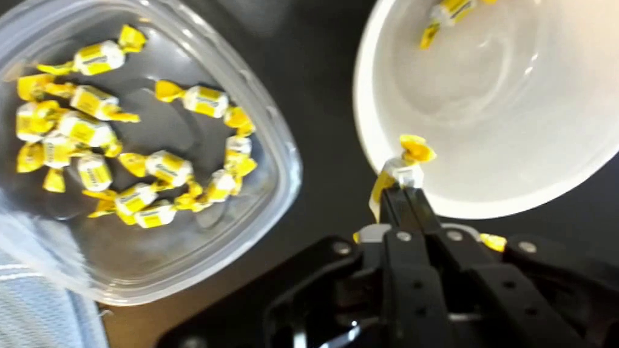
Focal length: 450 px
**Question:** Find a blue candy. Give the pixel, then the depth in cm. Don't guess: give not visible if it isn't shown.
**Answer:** not visible

**Question:** Who's farther from the camera here, pixel x=516, y=306 or the twist-wrapped candy near x=404, y=173? Don't guess: give not visible if it isn't shown.
**Answer:** the twist-wrapped candy near x=404, y=173

